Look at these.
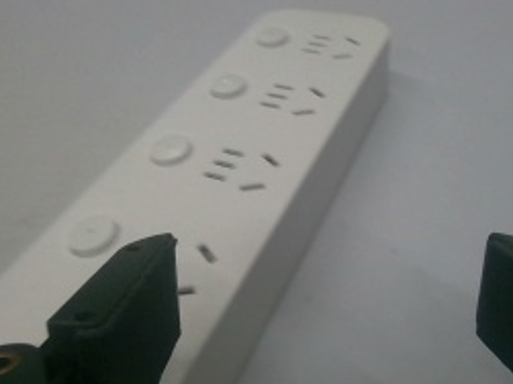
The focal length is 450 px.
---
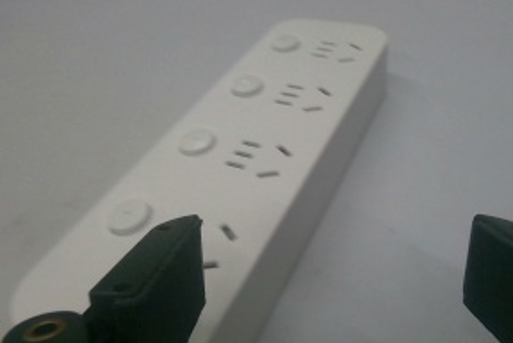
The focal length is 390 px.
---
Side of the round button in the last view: left.
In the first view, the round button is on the left.
